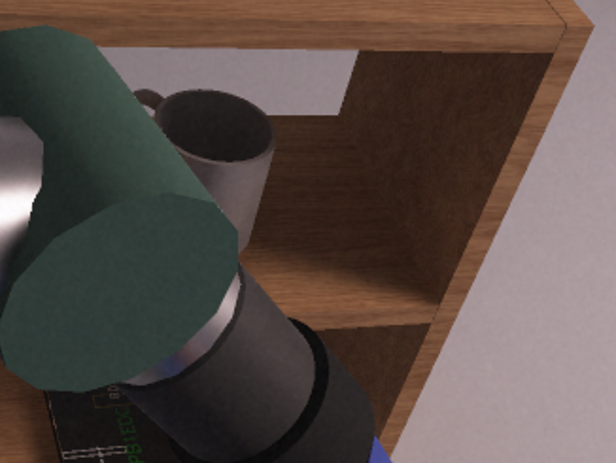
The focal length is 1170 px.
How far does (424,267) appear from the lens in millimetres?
752

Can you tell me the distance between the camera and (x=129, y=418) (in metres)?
0.841

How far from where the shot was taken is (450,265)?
2.368 ft

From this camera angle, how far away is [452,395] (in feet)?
3.230

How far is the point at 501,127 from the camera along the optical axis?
668 mm

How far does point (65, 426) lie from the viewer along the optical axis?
0.821 metres

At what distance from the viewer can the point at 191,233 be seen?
1.321 feet

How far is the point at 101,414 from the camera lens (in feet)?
2.748

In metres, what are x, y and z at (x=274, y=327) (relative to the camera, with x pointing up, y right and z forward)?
(-0.040, -0.014, 0.487)

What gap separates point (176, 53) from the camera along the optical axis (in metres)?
1.277
